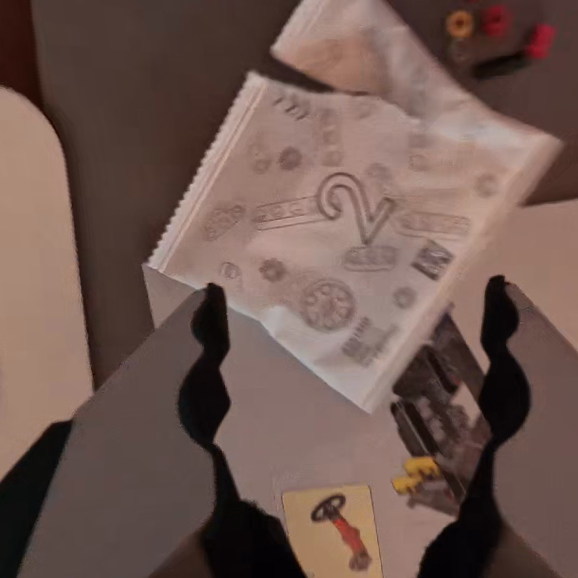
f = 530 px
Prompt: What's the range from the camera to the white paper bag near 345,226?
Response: 0.186 m

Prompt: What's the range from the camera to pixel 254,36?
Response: 0.202 m

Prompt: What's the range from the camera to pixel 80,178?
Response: 0.220 m

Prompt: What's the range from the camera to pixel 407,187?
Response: 0.180 m

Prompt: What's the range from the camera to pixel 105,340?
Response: 0.221 m

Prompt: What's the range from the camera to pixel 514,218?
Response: 0.179 m

